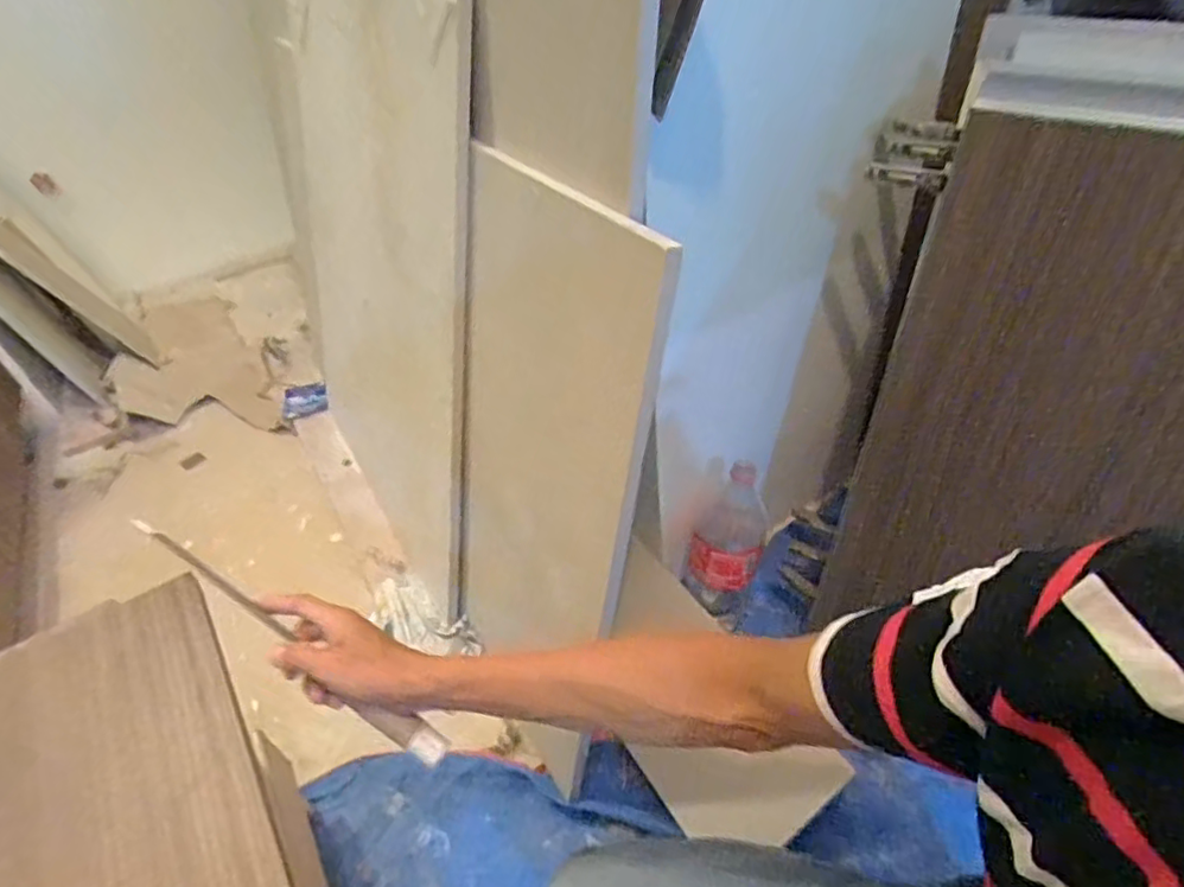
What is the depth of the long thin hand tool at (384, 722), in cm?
54.8
